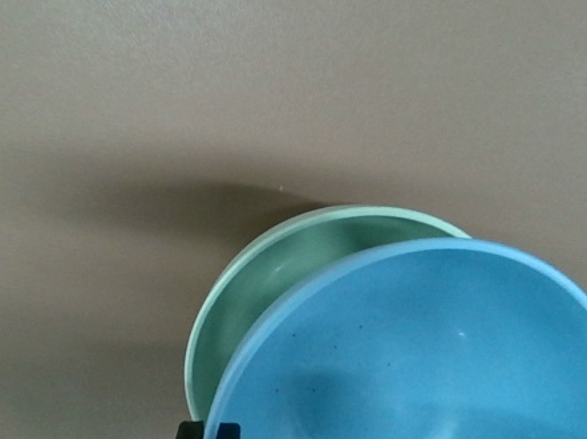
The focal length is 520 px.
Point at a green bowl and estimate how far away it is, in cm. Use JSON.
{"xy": [270, 284], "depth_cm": 21.6}
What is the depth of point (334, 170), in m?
0.227
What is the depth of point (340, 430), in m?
0.185
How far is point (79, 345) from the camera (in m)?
0.247
